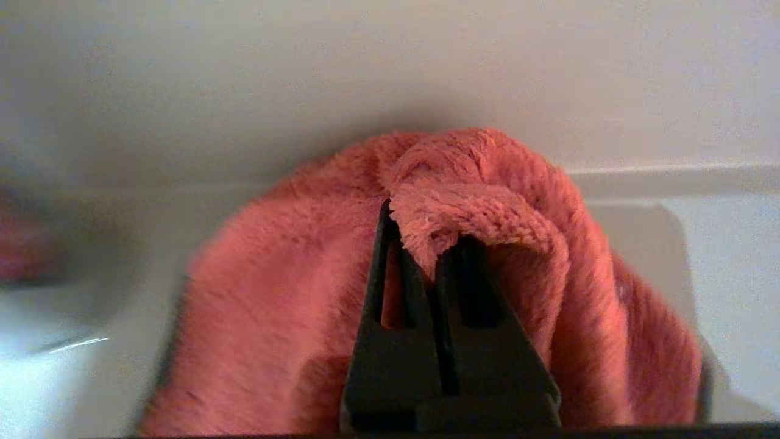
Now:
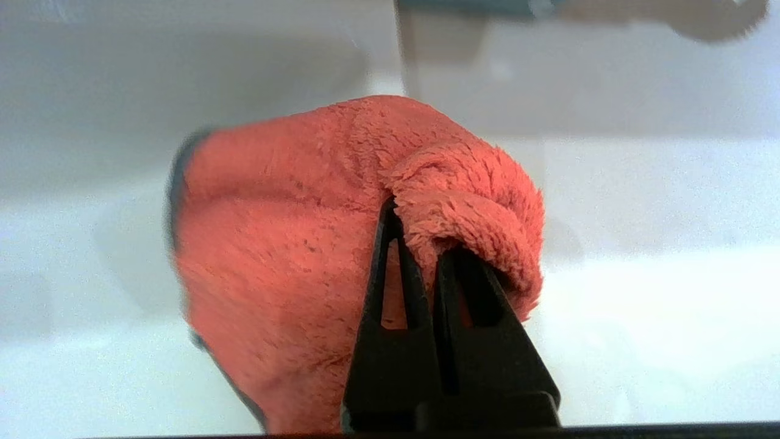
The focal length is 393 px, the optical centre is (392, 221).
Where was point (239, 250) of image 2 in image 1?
moved
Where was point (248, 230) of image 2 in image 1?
moved
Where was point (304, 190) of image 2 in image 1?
moved
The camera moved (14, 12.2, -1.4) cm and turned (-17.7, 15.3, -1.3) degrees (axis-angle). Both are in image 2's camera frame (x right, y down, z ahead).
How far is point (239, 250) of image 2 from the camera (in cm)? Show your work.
In image 1: it moved, so can't triangulate
Estimated depth ≈ 11.8 cm
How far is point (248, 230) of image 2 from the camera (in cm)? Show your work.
In image 1: it moved, so can't triangulate
Estimated depth ≈ 11.9 cm
